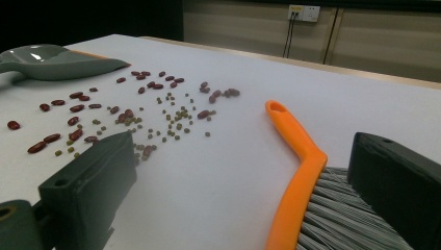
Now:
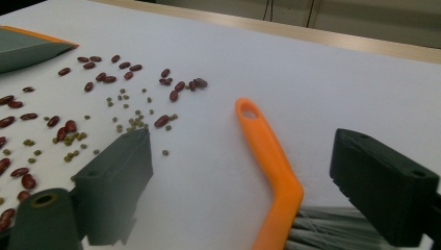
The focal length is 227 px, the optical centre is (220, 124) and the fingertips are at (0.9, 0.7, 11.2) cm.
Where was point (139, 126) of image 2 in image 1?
[184, 117]
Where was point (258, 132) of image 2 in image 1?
[286, 121]
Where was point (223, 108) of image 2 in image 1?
[254, 109]
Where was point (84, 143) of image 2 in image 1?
[140, 124]
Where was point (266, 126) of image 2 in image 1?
[293, 118]
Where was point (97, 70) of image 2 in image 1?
[147, 80]
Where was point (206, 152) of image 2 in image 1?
[241, 136]
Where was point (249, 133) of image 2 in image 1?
[278, 122]
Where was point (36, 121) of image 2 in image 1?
[101, 109]
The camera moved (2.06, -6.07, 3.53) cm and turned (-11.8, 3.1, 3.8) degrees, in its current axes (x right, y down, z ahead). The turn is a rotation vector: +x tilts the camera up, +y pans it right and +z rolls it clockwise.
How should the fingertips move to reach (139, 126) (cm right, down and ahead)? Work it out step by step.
In image 1: (184, 117)
Lens distortion: small
Corrected for the turn = (184, 117) rotated by (11.8, -3.1, -3.8) degrees = (168, 72)
Disparity in y = 72 - 126 = -54 px
Pixels from centre = 72 - 124 = -52 px
Depth = (focal length * move down - pixels from centre * move ahead) / disparity = (227 * (-6.07) - (-52) * 3.53) / (-54) = (-1377.89 - (-183.56)) / (-54) = -1194.33 / (-54) = 22.1 cm
Right of the camera = (x - centre x) * depth / focal length = (139 - 220) * 22.1 / 227 = -7.9 cm
Down from the camera = (y - centre y) * depth / focal length = (126 - 124) * 22.1 / 227 = 0.2 cm
Offset = (right, down, depth) - fingertips = (-7.9, 0.2, 22.1) - (0.9, 0.7, 11.2) = (-8.8, -0.5, 10.9) cm
Between the fingers? no
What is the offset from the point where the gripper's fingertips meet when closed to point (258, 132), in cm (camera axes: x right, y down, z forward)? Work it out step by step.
In image 1: (286, 121)
Lens distortion: small
Corrected for the turn = (286, 121) rotated by (11.8, -3.1, -3.8) degrees = (272, 70)
Disparity in y = 70 - 132 = -62 px
Pixels from centre = 70 - 124 = -54 px
Depth = (focal length * move down - pixels from centre * move ahead) / disparity = (227 * (-6.07) - (-54) * 3.53) / (-62) = (-1377.89 - (-190.62)) / (-62) = -1187.27 / (-62) = 19.1 cm
Right of the camera = (x - centre x) * depth / focal length = (258 - 220) * 19.1 / 227 = 3.2 cm
Down from the camera = (y - centre y) * depth / focal length = (132 - 124) * 19.1 / 227 = 0.7 cm
Offset = (right, down, depth) - fingertips = (3.2, 0.7, 19.1) - (0.9, 0.7, 11.2) = (2.3, 0.0, 7.9) cm
Between the fingers? no
